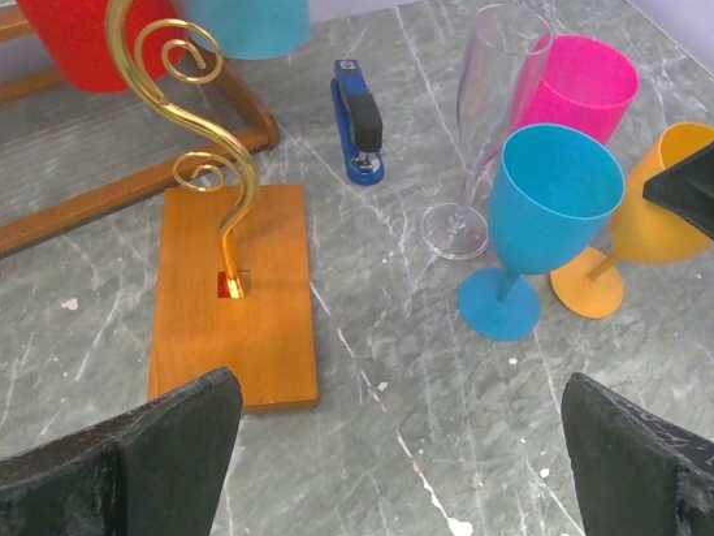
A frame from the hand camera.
<question>How much farther forward along the gripper's pointing direction is the pink cup located at (571, 82) than the fingertips? No need to be exact.</question>
<answer>37 cm</answer>
<question>State the lateral offset of the blue cup located at (563, 167) with respect to the gripper tips. No need to be exact.</question>
<answer>Right 10 cm</answer>
<question>find the forward offset of the blue cup located at (563, 167) from the fingertips along the tool axis
No need to be exact.</question>
<answer>26 cm</answer>
<question>Please find the distance between the blue stapler and the gripper's fingertips. No need to be exact.</question>
<answer>44 cm</answer>
<question>hmm, the pink cup located at (571, 82)... left of my hand or right?</question>
<answer>Right</answer>
